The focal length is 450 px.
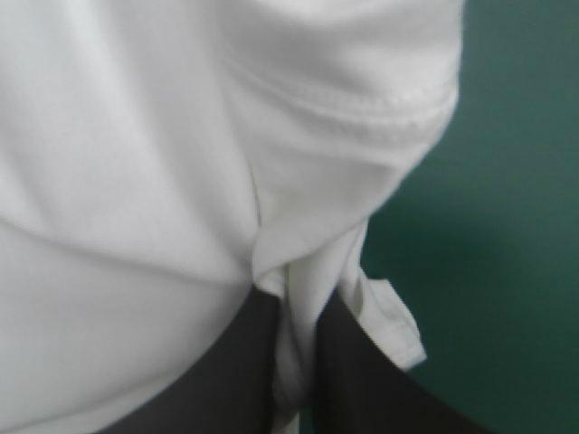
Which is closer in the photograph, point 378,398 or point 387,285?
point 378,398

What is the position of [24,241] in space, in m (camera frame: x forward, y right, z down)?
(0.123, -0.072, 0.013)

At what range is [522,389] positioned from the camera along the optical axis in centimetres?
13.4

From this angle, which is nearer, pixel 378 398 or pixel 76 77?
pixel 378 398

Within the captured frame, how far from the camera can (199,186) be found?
0.121 meters

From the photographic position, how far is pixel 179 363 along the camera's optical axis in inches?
5.33

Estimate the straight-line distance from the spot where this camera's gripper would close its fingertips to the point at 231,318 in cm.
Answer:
2.1

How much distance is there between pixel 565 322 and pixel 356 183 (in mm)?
74

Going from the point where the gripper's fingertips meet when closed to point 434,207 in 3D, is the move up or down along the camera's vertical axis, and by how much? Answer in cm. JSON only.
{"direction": "up", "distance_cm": 2.9}

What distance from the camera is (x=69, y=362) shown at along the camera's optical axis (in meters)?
0.134

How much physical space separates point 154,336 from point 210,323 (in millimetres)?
17

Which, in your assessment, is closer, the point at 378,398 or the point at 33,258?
the point at 378,398

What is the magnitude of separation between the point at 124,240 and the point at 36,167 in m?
0.029

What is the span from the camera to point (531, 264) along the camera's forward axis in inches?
4.87

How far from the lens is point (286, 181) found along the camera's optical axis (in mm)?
117

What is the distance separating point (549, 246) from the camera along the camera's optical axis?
122 mm

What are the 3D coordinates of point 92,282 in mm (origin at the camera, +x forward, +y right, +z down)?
(128, -56, 25)

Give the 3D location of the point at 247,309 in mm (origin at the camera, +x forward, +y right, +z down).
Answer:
(100, -9, 25)

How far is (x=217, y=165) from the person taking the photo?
0.388 ft

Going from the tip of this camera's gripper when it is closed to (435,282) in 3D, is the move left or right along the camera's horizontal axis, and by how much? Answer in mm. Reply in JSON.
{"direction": "right", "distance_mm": 41}

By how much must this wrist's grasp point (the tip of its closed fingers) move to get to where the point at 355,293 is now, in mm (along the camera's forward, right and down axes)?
(0, 17, -5)

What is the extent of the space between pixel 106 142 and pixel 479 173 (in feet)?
0.324

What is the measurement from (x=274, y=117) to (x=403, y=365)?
0.081m

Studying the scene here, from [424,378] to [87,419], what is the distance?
0.347 feet

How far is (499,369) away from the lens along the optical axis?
133 millimetres
